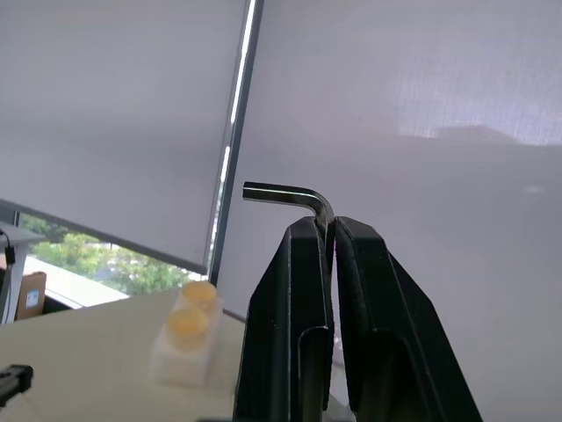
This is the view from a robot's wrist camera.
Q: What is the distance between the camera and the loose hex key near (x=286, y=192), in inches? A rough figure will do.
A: 4
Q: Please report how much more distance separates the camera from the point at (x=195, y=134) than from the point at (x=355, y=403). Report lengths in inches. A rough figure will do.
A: 30
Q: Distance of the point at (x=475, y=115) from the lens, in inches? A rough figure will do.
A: 22
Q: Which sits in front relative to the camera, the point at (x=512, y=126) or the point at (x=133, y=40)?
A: point at (x=512, y=126)
